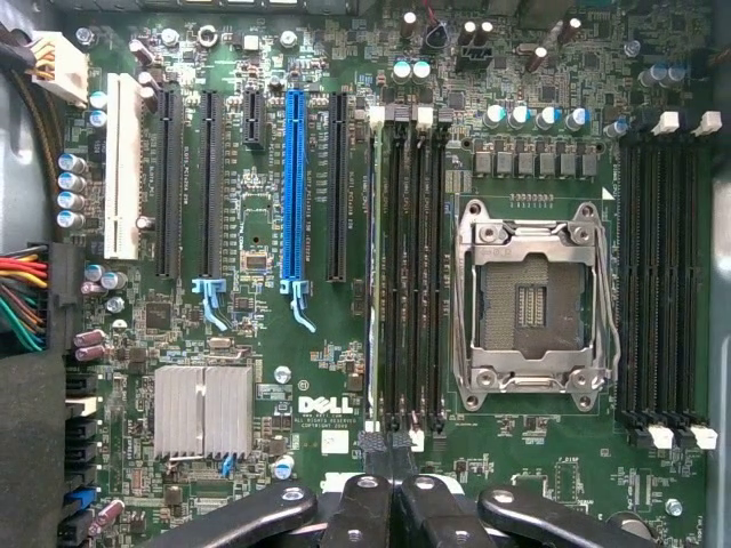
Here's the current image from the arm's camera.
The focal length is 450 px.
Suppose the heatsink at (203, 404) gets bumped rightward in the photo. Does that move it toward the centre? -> yes
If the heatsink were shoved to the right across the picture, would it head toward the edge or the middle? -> the middle
